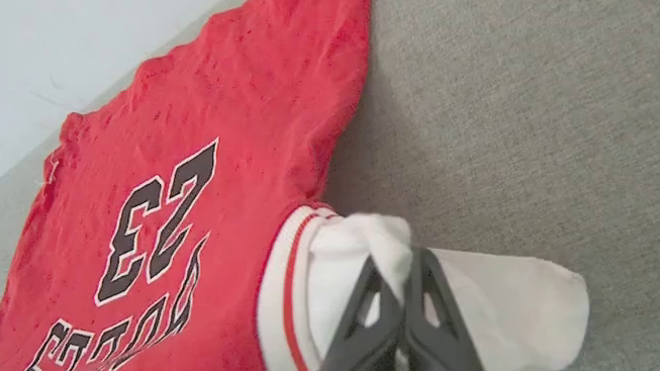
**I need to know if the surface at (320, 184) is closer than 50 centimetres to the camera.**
yes

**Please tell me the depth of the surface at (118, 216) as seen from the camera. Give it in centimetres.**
34.6 centimetres

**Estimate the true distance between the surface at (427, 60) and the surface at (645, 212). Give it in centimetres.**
12.6 centimetres

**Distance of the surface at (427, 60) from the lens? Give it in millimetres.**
240 millimetres

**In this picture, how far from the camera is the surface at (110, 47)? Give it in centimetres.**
67.9 centimetres

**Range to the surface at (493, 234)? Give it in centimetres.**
18.2 centimetres

